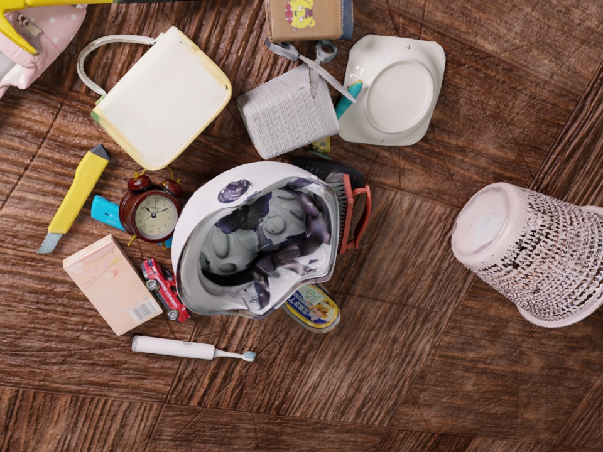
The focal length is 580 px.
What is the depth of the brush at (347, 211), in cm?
91.1
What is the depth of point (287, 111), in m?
0.758
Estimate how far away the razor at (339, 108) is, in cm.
85.1
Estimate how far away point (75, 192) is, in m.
0.809
